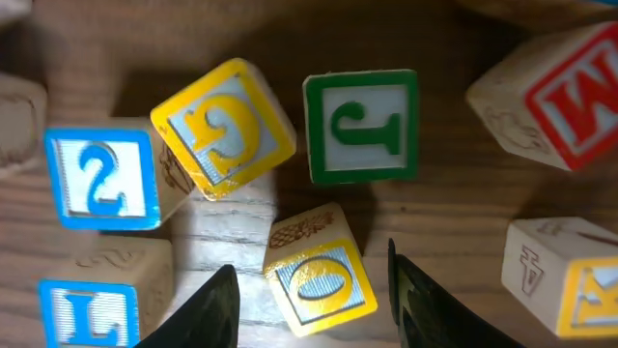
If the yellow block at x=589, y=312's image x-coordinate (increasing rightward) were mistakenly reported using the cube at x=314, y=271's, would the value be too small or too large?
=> too small
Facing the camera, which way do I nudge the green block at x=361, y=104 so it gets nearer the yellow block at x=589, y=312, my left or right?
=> left
